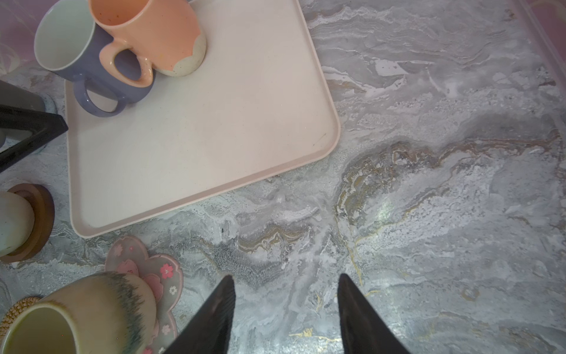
(1) How far does the flower coaster at pixel <159, 269> sit from the spot at pixel <284, 90> (cm)? A rough figure will do. Answer in JSON.
Solution: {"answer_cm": 26}
(2) Please identify which of the spot at pixel <258, 74> and the spot at pixel <429, 115> is nearest the camera. Answer in JSON.
Solution: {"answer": "spot at pixel <429, 115>"}
(3) the spot at pixel <284, 90> further from lens than the spot at pixel <124, 126>
Answer in JSON.
Solution: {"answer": false}
(4) Let me check the distance from the spot at pixel <179, 153> to the spot at pixel <124, 126>. I need it in cm. A rough figure will do. Answer in JSON.
Solution: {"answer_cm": 11}
(5) quick q: the flower coaster at pixel <159, 269> under 12 cm from the cam? Answer in JSON.
Solution: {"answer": false}
(6) Which lies at a shorter distance from the camera: the spot at pixel <379, 304> or the spot at pixel <179, 153>? Answer in JSON.
Solution: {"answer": "spot at pixel <379, 304>"}
